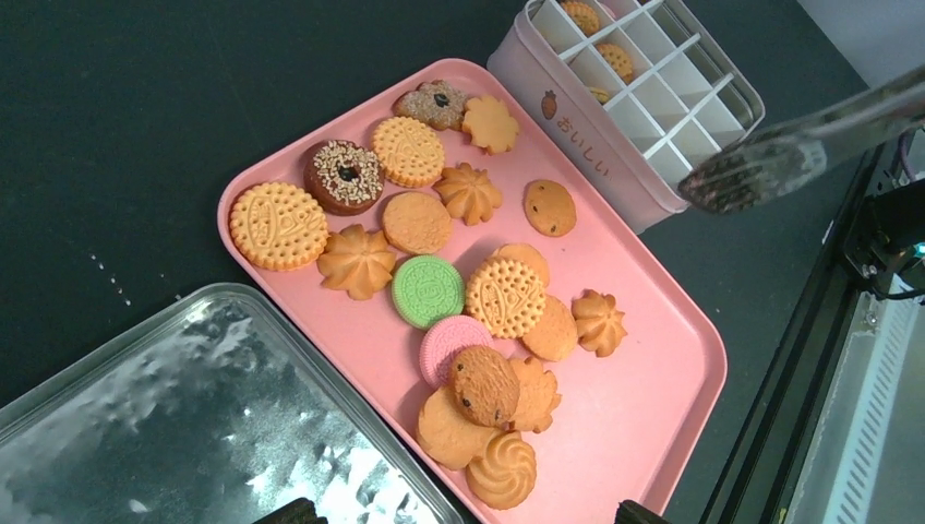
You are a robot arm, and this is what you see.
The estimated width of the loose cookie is 50 mm.
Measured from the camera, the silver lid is 207 mm away.
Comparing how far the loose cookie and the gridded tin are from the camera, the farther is the gridded tin.
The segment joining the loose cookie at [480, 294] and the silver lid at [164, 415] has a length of 164 mm.
